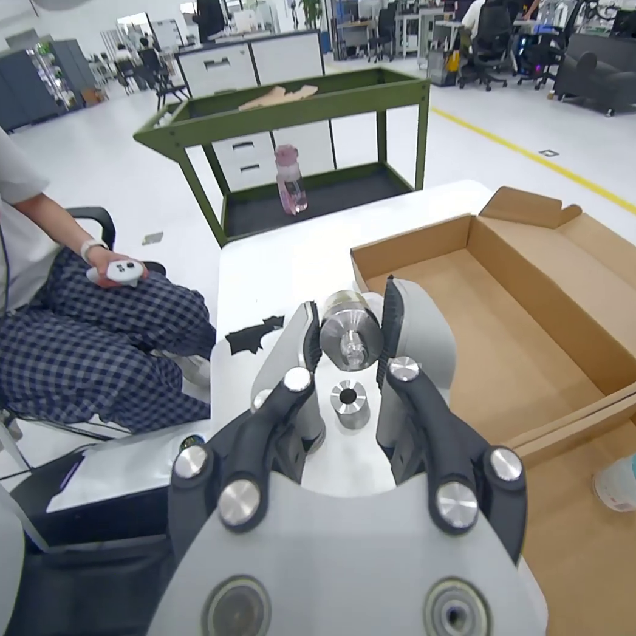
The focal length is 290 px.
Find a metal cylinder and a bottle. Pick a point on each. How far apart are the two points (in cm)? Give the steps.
Metal cylinder: pixel (348, 396), depth ≈ 30.3 cm
Bottle: pixel (288, 174), depth ≈ 97.0 cm
Gap in the image plane ≈ 57.2 cm
Depth gap = 97.0 − 30.3 = 66.7 cm
Distance = √(gap in the image plane² + depth gap²) = √(57.2² + 66.7²) = 87.9 cm
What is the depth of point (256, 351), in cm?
33.0
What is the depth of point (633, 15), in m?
2.097
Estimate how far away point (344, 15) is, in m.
4.510
